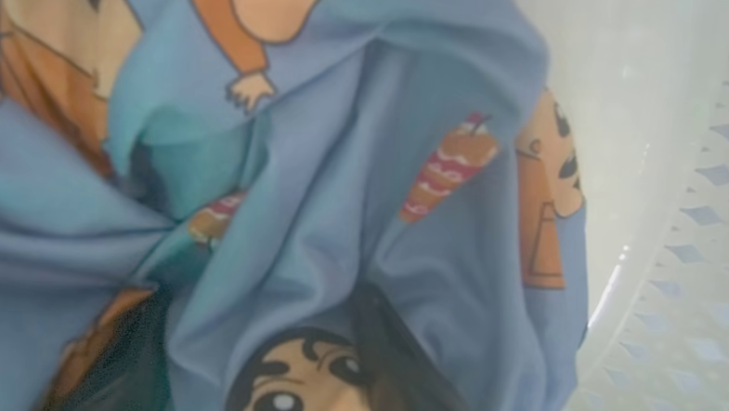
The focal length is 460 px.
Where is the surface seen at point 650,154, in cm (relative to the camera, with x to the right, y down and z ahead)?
(7.4, -1.3, 13.4)

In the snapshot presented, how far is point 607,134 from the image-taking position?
129mm

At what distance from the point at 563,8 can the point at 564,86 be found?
0.060 feet

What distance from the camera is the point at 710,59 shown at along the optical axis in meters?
0.12

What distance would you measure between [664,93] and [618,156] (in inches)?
0.71

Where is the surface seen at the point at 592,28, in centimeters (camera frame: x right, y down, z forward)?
(5.1, -4.0, 11.5)

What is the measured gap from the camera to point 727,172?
5.21 inches

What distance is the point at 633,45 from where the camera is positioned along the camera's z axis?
120mm

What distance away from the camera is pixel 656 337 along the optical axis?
0.15 meters

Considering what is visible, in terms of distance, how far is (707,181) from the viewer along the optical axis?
5.30 inches

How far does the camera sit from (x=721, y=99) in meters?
0.13

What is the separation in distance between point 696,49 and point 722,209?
4.3 cm

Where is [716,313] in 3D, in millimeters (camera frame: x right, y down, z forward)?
(94, 29, 139)

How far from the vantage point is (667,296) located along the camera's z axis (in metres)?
0.14

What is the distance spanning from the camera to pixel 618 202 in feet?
0.46
